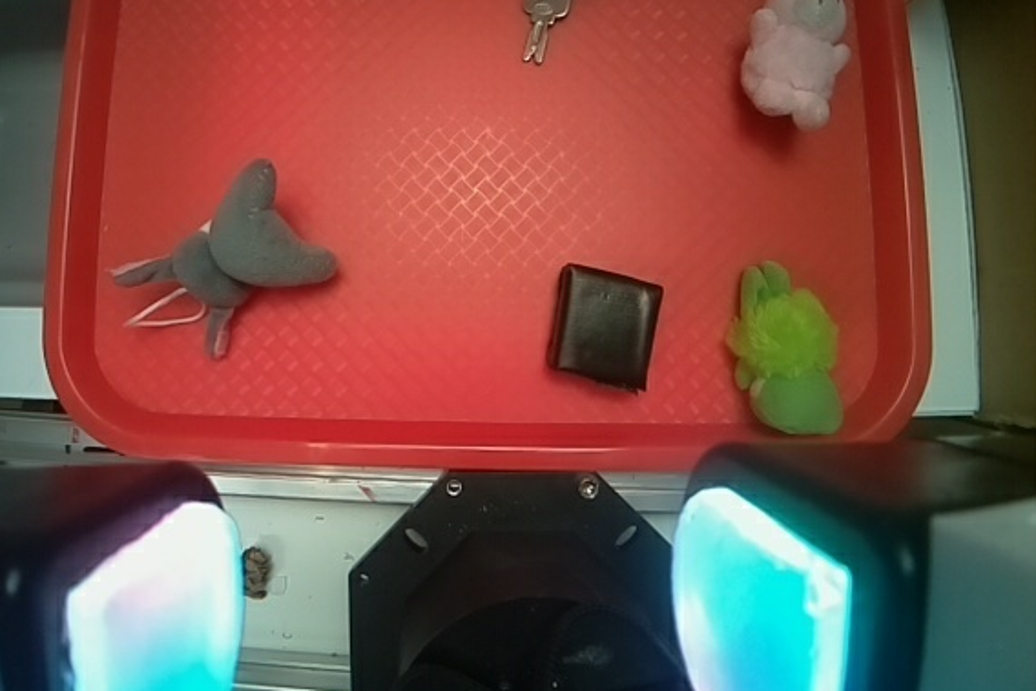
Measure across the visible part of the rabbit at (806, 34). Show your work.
Physical size ≈ 4.5 cm
Edges: (754, 16), (849, 49)
Apparent size = √((849 - 754)² + (49 - 16)²) = 101 px
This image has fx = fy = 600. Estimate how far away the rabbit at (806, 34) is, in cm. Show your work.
Distance from the camera = focal length · physical size / apparent size = 600 · 4.5 / 101 = 26.7 cm
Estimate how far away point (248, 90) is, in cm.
28.8
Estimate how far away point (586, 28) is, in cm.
28.9
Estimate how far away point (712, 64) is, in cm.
28.7
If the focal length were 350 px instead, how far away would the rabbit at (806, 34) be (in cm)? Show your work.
Distance from the camera = focal length · physical size / apparent size = 350 · 4.5 / 101 = 15.6 cm
